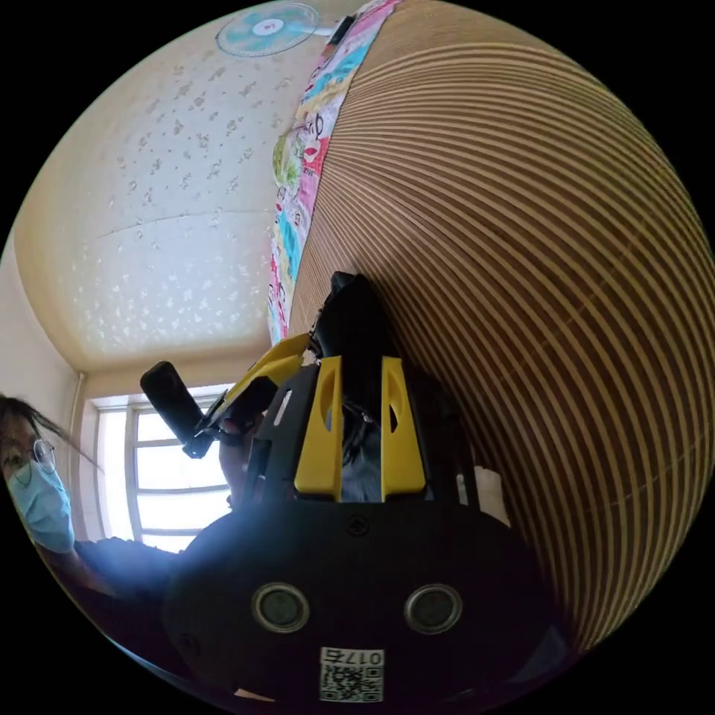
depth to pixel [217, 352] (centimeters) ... 151
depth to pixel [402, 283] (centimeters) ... 15
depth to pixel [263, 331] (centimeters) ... 154
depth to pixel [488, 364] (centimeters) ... 10
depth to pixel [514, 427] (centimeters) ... 8
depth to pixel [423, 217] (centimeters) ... 12
